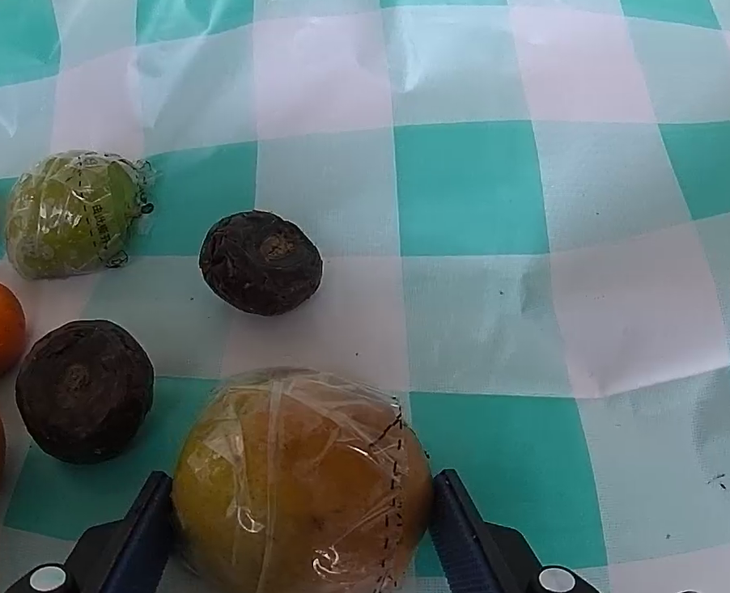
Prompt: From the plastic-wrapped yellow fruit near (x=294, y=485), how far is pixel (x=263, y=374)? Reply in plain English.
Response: 3.3 cm or so.

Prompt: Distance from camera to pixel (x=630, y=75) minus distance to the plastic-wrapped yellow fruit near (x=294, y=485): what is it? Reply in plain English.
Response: 8.1 cm farther.

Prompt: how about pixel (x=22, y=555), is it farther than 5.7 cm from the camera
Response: Yep.

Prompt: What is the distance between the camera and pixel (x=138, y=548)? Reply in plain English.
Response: 8.0 cm.

